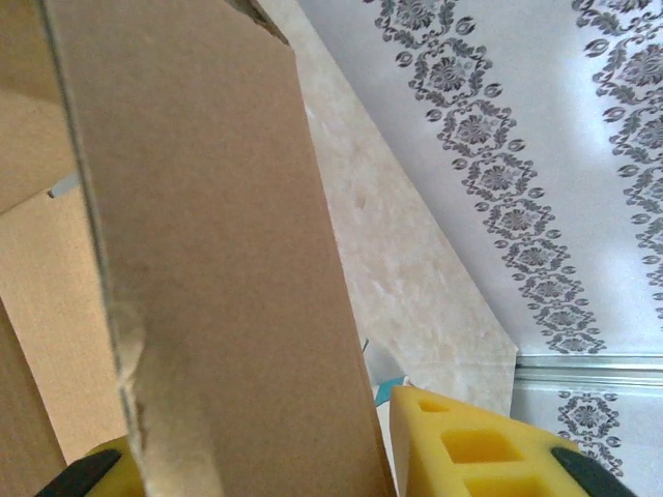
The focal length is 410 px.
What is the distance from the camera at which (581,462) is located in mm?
60

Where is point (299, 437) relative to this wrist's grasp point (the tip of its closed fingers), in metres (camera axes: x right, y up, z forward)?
(-0.005, 0.011, -0.039)

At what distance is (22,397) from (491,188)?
408 millimetres

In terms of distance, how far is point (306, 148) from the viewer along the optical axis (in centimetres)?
7.1

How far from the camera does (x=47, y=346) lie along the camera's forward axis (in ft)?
0.520

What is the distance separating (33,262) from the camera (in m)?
0.162

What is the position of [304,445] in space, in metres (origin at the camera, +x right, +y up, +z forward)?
(-0.004, -0.026, 0.055)

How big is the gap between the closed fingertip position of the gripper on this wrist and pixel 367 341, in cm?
23.1

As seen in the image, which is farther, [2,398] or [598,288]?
[598,288]

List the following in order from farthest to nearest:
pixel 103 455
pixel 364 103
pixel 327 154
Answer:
1. pixel 364 103
2. pixel 327 154
3. pixel 103 455

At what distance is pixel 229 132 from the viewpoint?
0.184 ft

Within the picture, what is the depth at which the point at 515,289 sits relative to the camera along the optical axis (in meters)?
0.516

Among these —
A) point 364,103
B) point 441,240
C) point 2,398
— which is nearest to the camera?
point 2,398

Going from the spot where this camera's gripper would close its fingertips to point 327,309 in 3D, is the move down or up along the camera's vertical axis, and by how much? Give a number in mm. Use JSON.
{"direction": "up", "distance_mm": 26}

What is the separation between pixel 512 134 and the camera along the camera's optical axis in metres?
0.371

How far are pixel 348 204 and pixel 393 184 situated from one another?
0.255 feet

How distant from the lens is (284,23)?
0.305 m

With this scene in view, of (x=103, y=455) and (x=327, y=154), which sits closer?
(x=103, y=455)

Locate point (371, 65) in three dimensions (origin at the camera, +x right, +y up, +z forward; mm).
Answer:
(36, 168, 365)

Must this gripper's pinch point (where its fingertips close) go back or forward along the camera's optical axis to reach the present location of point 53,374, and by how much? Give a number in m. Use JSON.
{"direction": "forward", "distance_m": 0.064}

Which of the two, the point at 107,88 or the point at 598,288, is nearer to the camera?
the point at 107,88

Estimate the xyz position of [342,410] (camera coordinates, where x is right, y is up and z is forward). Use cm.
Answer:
(0.2, -2.4, 6.3)

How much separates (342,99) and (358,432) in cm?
32.3

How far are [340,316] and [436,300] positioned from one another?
1.201ft

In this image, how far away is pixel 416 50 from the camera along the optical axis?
34.5 cm

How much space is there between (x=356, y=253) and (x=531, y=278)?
28.0cm
